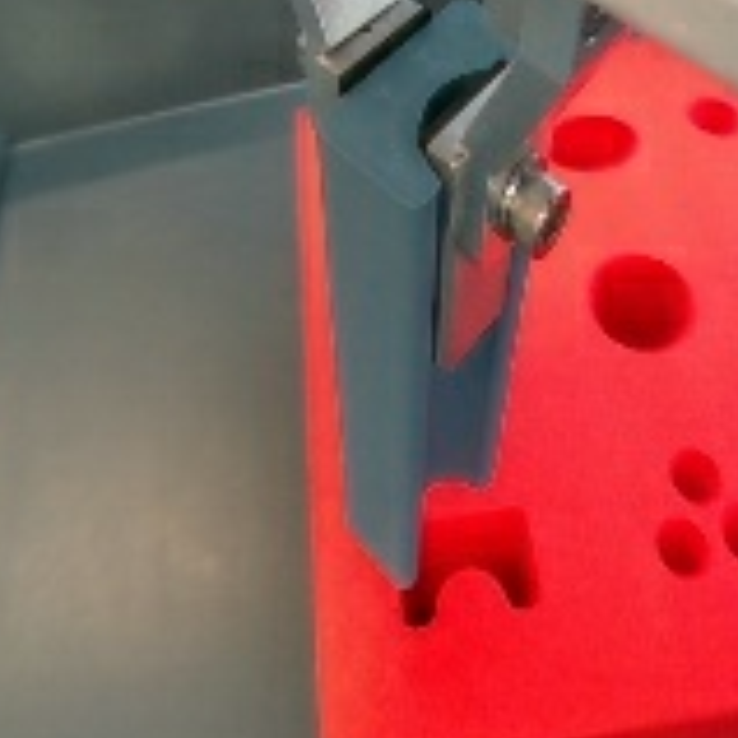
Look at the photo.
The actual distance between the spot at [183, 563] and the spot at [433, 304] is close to 186 millimeters.
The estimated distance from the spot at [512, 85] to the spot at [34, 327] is 312 millimeters.
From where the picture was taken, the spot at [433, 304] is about 136 millimeters away.
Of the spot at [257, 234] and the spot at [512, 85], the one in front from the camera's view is the spot at [512, 85].
